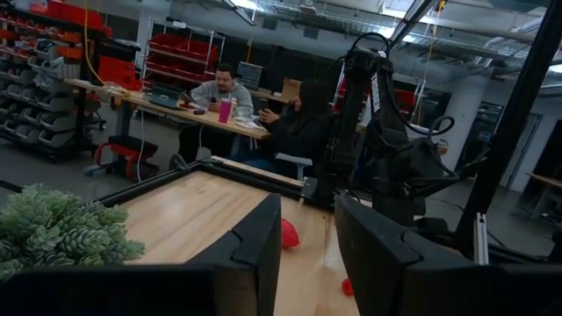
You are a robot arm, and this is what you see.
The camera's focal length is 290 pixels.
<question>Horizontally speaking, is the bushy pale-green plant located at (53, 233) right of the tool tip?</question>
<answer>no</answer>
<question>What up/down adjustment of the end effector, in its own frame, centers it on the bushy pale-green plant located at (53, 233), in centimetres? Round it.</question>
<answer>You'd move 7 cm down.</answer>
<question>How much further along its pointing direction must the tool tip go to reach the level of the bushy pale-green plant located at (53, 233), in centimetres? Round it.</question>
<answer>9 cm from the fingertips.</answer>
